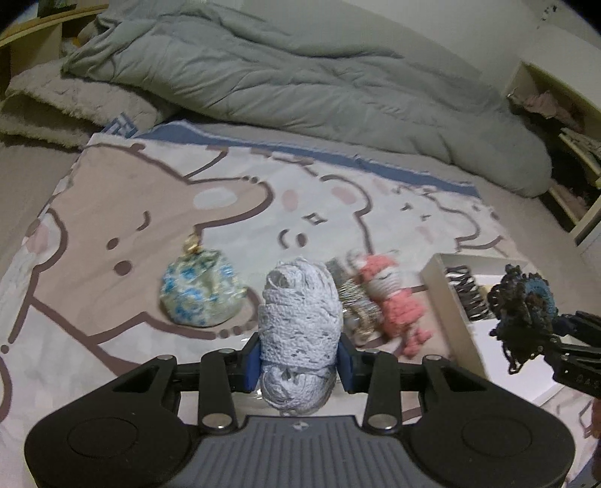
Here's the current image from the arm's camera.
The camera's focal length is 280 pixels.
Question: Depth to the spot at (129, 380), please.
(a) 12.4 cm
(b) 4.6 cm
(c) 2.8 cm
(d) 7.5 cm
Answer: d

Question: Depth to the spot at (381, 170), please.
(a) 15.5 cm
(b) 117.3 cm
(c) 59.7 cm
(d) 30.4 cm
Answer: c

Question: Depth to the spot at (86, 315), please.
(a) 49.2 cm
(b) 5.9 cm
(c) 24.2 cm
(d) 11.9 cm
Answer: c

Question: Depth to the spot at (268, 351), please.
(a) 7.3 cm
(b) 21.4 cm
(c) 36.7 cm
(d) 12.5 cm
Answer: d

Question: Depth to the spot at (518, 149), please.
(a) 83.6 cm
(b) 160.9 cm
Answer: a

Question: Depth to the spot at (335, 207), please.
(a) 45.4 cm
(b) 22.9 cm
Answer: a

